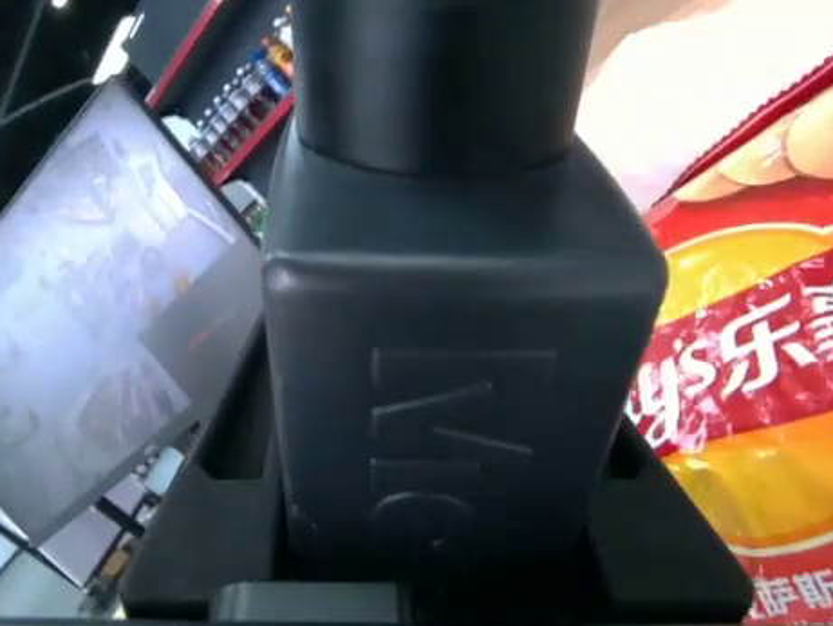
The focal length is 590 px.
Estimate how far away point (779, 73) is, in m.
0.180
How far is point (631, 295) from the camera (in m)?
0.049
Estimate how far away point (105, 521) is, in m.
0.990
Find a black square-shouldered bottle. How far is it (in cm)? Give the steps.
Location: (467, 270)
Opposite edges: (264, 289), (664, 289)
Apparent size = 664 − 264 = 400 px
Actual size ≈ 3.4 cm
Distance = focal length × actual size ÷ apparent size = 590 × 3.4 ÷ 400 = 5.0 cm
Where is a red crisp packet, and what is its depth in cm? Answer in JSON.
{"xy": [785, 404], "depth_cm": 11.6}
